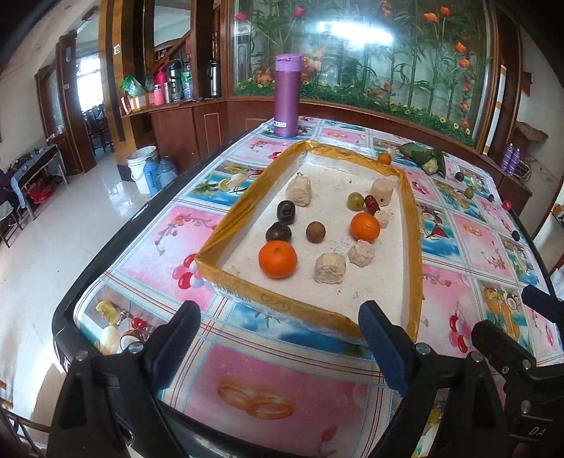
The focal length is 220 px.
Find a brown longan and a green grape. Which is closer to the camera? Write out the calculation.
Brown longan: pixel (316, 231), depth ≈ 22.5 cm
Green grape: pixel (355, 201), depth ≈ 27.2 cm
Compare the depths: 22.5 < 27.2
Closer: brown longan
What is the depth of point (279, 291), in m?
0.192
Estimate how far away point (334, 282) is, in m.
0.196
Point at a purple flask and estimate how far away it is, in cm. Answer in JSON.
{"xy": [287, 100], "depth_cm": 43.6}
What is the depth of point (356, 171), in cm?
34.4
